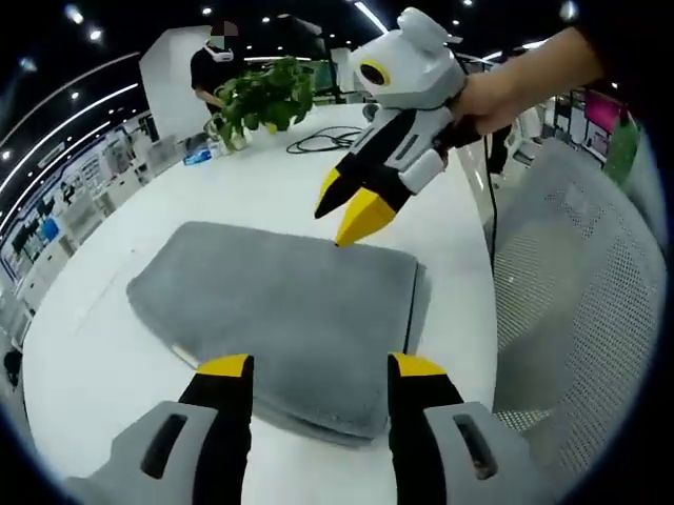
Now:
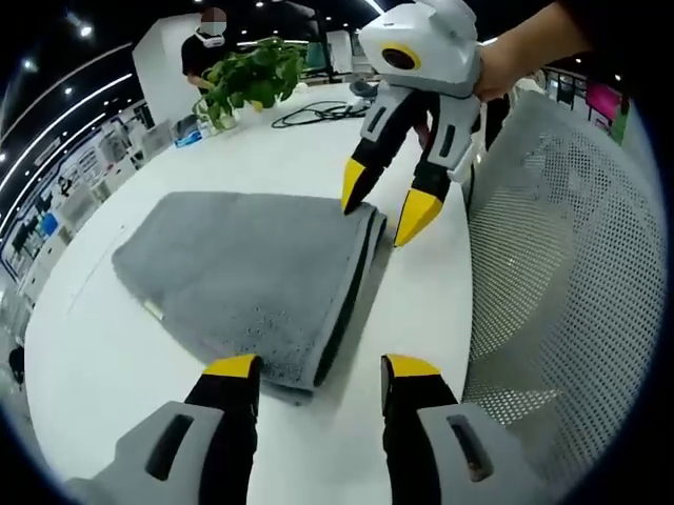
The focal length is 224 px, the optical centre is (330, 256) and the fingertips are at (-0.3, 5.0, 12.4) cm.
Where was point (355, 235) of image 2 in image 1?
[398, 288]
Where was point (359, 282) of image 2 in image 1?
[409, 334]
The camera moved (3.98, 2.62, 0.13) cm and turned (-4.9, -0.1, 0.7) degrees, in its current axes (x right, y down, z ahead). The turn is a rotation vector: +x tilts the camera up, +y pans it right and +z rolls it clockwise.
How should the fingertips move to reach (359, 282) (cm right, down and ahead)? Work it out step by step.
In image 1: (409, 334)
Lens distortion: too large to triangulate
Estimated depth ≈ 16.4 cm
Right of the camera = (x - centre x) * depth / focal length = (359 - 330) * 16.4 / 224 = 2.1 cm
Down from the camera = (y - centre y) * depth / focal length = (282 - 256) * 16.4 / 224 = 1.9 cm
From the fingertips = (right, down, depth) - fingertips = (2.1, 1.9, 16.4) - (-0.3, 5.0, 12.4) = (2.4, -3.1, 4.0) cm
If I closed now, would that point be between the fingertips? no
